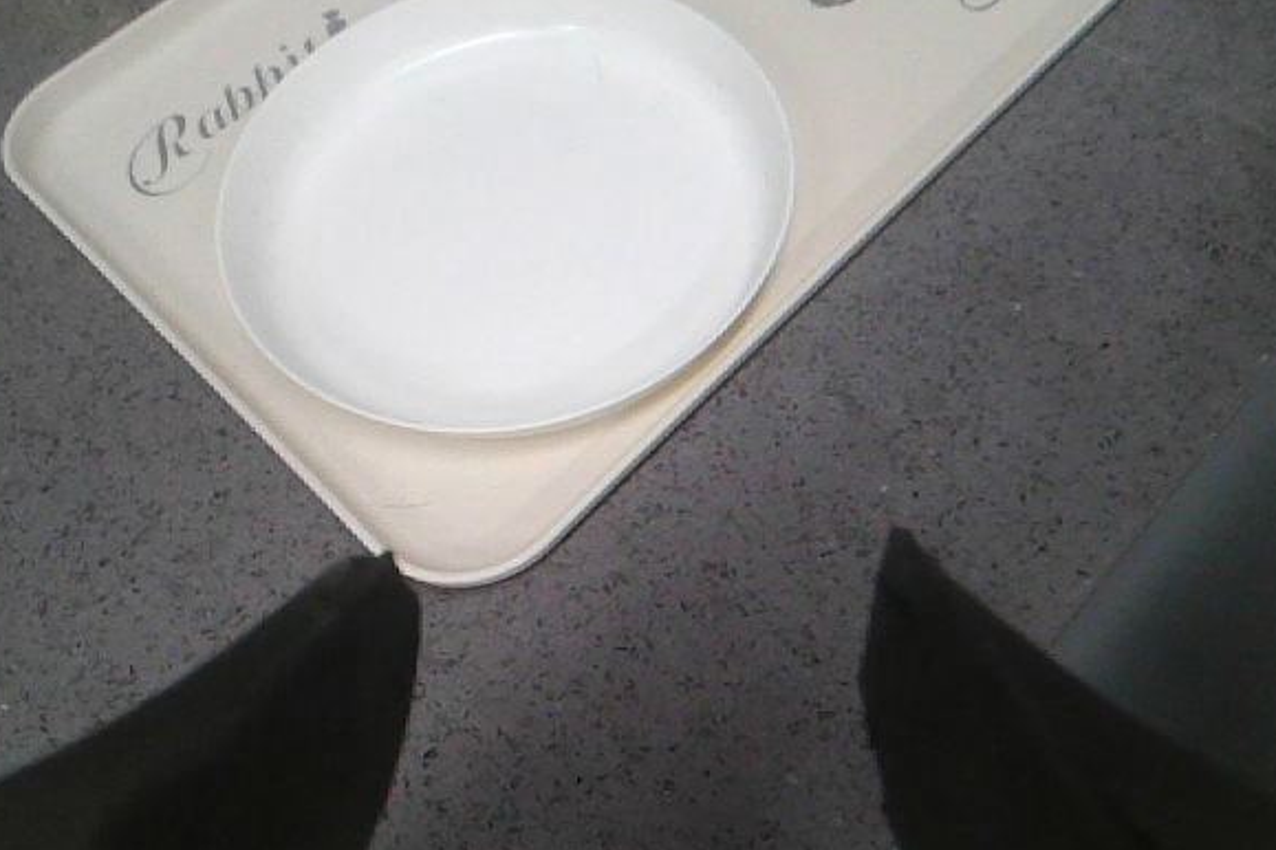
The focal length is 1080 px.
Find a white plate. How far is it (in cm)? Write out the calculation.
Position in the image: (510, 203)
Edges: (221, 203), (790, 203)
Span in the image = 790 − 221 = 569 px
True span ≈ 18.2 cm
Distance from the camera = focal length × true span / span in the image = 1080 × 18.2 / 569 = 34.5 cm
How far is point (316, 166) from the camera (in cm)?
37.2
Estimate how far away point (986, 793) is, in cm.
9.0
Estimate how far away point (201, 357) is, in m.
0.340
